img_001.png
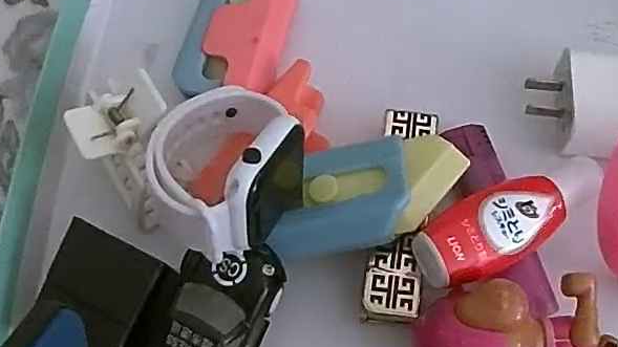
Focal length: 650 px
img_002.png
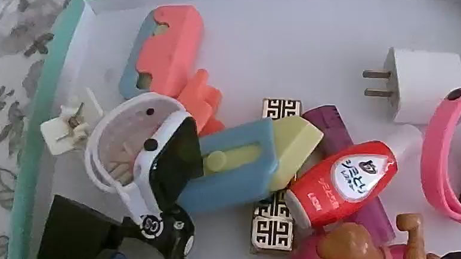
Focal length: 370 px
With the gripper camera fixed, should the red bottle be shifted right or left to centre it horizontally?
left
